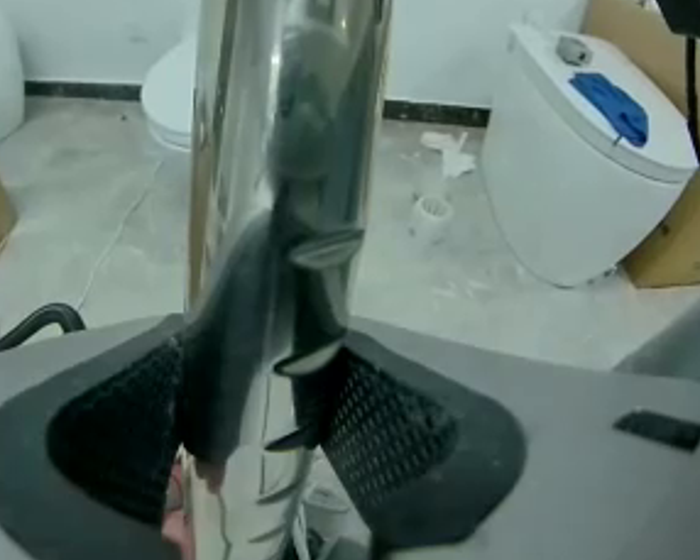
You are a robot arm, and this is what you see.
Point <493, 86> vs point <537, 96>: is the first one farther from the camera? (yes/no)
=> Yes.
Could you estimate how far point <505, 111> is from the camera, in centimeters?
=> 105.7
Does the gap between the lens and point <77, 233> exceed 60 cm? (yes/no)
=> Yes.
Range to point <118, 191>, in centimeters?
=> 102.4
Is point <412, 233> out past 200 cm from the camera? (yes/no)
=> No.
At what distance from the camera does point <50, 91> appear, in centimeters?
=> 123.1
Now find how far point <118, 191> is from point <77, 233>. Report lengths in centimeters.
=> 20.6
